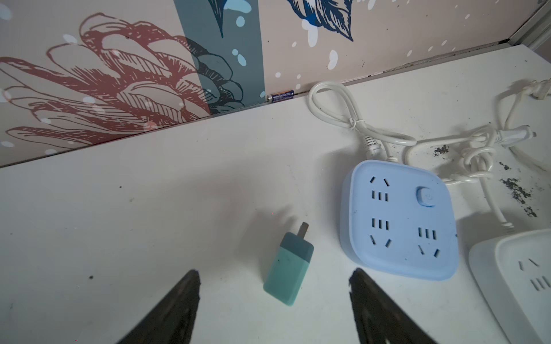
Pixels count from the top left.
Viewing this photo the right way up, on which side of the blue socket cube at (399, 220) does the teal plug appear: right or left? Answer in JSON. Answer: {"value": "left"}
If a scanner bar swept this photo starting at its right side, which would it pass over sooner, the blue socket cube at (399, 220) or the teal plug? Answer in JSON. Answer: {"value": "the blue socket cube"}
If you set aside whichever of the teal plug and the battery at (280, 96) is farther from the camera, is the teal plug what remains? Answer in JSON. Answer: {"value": "yes"}
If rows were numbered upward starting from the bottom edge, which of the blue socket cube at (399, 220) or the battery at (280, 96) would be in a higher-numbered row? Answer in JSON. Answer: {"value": "the battery"}
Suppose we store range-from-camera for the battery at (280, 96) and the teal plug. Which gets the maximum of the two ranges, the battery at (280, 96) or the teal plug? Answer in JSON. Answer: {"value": "the battery"}
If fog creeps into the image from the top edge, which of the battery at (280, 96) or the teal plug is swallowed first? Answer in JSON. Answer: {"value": "the battery"}
